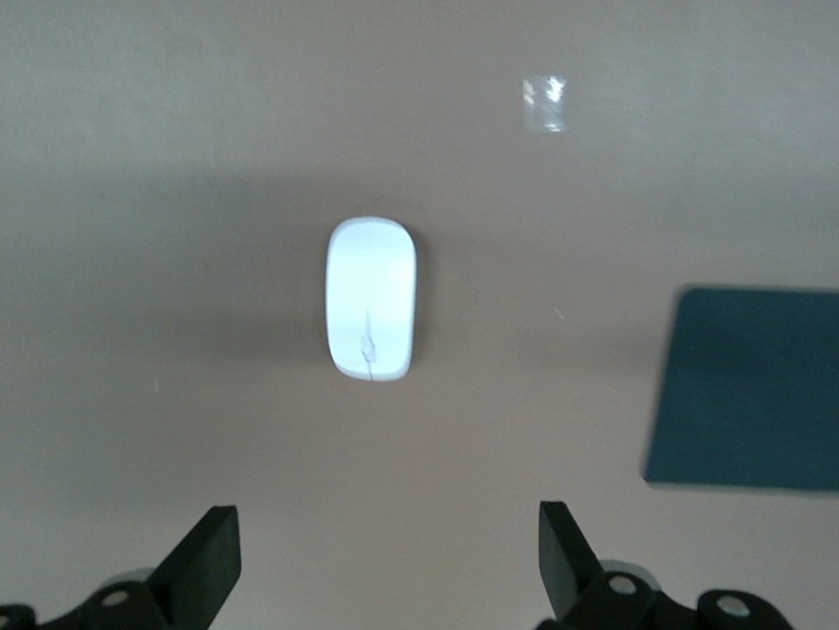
Taking its longest dimension, the white mouse near column 371, row 256 measures about 12 cm.
Measured across, the white mouse near column 371, row 256 comes to 6 cm.
